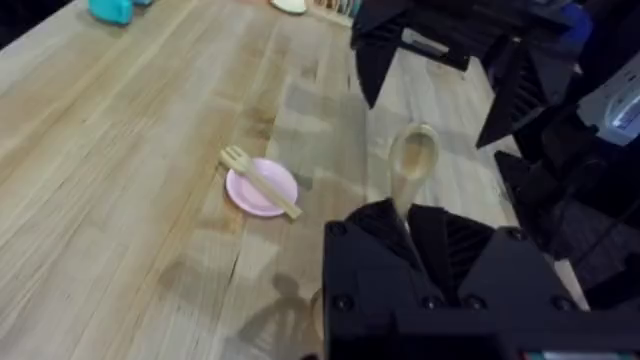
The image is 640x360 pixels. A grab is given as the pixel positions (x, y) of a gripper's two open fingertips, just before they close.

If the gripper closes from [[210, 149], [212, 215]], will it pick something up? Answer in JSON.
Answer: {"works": false, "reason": "slips"}

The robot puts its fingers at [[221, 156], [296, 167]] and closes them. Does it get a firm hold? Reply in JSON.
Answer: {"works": false, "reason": "slips"}

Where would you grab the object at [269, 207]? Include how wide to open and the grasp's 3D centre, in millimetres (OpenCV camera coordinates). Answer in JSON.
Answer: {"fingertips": [[219, 185], [300, 193]], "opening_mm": 90, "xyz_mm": [-61, 7, 402]}

